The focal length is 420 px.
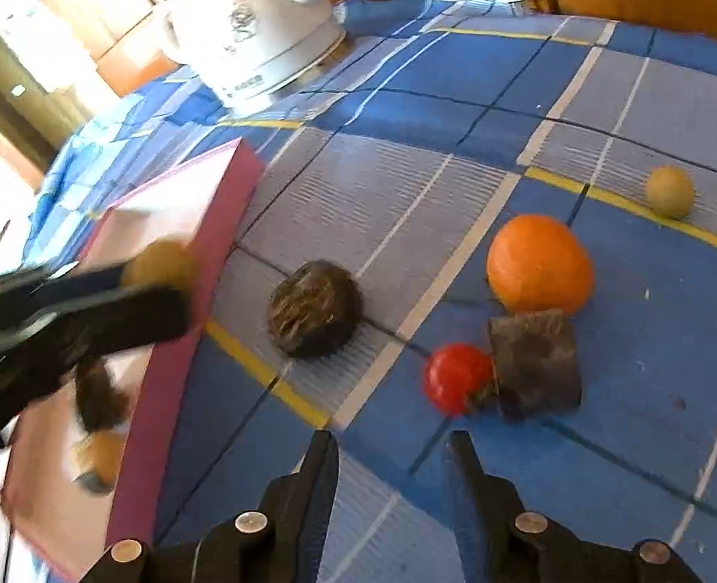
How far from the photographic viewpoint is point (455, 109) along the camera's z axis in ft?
0.810

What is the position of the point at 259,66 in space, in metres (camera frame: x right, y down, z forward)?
(-0.094, -0.209, 0.342)

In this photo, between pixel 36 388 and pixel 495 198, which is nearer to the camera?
pixel 36 388

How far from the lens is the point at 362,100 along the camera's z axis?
0.971 ft

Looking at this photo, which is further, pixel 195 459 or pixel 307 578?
pixel 195 459

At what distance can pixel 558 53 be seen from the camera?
9.68 inches

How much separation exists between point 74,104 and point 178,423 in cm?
466.6

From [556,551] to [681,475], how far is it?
0.082 m

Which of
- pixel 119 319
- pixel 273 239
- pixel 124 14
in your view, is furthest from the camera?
pixel 124 14

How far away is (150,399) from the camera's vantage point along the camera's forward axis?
0.185m

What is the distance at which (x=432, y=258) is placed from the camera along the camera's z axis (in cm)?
19.1

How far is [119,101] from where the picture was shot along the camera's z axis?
0.816 metres

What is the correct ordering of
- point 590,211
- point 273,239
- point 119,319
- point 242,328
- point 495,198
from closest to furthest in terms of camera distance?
point 119,319, point 590,211, point 495,198, point 242,328, point 273,239

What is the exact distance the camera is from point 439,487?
0.135 m

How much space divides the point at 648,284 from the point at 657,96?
0.142 metres

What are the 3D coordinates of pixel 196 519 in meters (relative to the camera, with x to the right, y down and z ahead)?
(-0.077, 0.103, 0.164)

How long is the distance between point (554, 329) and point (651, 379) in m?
0.050

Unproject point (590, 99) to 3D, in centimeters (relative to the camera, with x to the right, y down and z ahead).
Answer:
(13.7, -12.1, 20.8)

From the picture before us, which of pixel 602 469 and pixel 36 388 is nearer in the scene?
pixel 36 388

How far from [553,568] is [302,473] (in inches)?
2.40

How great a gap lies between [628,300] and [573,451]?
65 millimetres

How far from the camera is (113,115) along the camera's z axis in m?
0.788

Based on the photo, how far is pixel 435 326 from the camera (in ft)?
0.564
